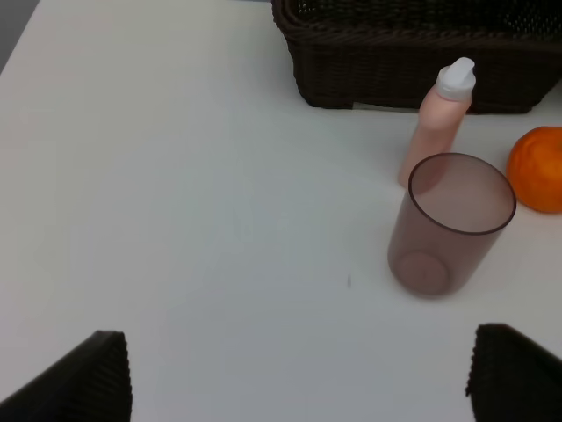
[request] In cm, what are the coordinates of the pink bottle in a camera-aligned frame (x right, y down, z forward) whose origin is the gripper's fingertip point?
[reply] 11.4, -10.0, 28.6
